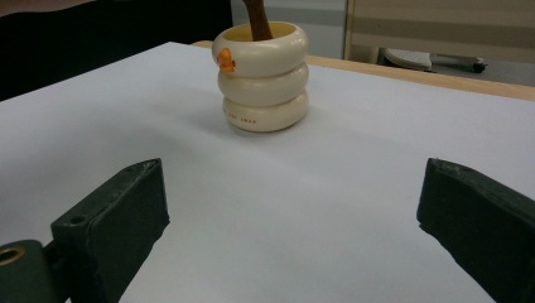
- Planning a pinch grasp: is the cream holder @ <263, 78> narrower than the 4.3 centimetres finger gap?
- No.
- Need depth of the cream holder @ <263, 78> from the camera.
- About 10.8 inches.
